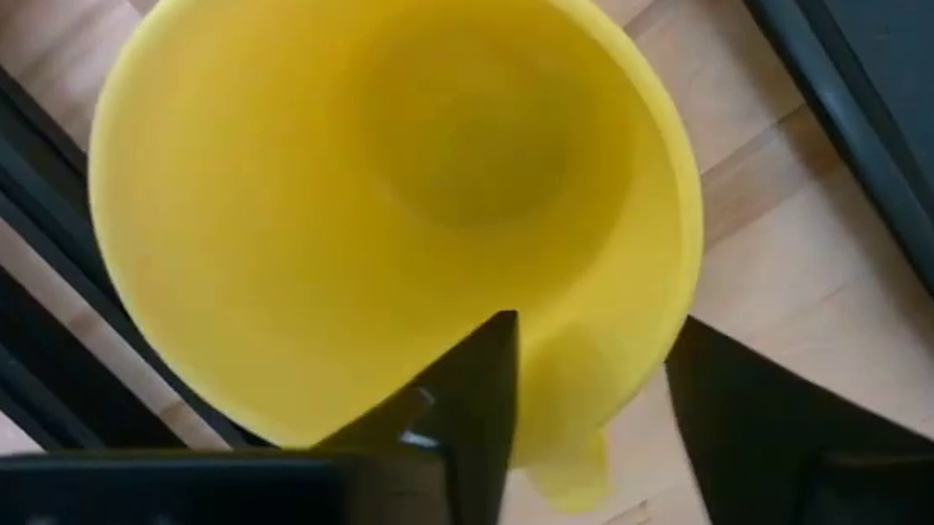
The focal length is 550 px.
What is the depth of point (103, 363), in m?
0.194
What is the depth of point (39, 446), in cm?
18.9
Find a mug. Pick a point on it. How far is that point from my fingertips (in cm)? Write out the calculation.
Where the fingertips would meet: pixel (594, 336), depth ≈ 11.0 cm
Mug: pixel (389, 184), depth ≈ 16.0 cm
Ahead = object depth − fingertip depth = 16.0 − 11.0 = 5.0 cm
Right of the fingertips ≈ -5.5 cm
Down from the fingertips ≈ -3.5 cm
Total distance = √(ahead² + right² + down²) = √(5.0² + (-5.5)² + (-3.5)²) = 8.2 cm
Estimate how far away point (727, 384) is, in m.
0.077
